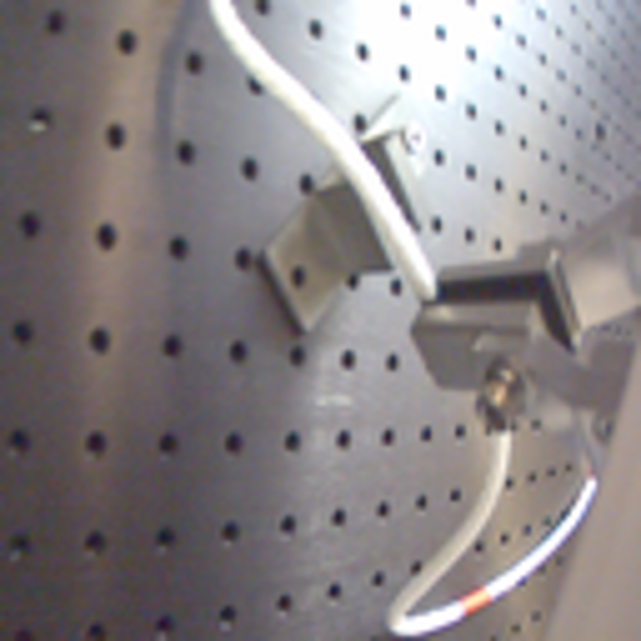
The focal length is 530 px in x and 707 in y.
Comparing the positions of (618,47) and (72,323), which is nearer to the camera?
(72,323)

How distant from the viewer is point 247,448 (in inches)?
7.26

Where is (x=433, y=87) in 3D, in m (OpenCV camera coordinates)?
(0.051, -0.085, 0.238)

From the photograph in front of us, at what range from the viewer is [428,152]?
236 millimetres

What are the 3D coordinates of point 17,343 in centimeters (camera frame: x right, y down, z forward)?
(-9.3, 0.4, 14.1)

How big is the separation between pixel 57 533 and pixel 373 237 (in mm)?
129

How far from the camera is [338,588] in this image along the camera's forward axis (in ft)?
0.699

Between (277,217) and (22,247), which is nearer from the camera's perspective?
(22,247)

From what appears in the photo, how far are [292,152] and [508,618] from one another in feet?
0.798

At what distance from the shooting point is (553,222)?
30.7 cm

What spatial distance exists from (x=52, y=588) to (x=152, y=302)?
0.252 ft

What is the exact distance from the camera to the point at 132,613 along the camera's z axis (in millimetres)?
159

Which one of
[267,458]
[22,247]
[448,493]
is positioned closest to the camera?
[22,247]

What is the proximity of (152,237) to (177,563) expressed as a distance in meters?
0.083

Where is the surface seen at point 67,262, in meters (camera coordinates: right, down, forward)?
(-0.078, -0.014, 0.146)

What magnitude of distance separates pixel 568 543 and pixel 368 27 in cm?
28.7

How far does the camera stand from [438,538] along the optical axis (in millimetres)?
247

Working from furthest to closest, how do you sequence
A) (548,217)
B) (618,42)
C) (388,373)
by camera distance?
(618,42), (548,217), (388,373)

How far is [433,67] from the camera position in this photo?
0.780 feet

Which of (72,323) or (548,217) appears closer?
(72,323)

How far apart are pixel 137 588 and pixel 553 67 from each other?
0.324 metres

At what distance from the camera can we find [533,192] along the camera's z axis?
292 mm

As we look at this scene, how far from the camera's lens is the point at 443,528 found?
0.249 metres
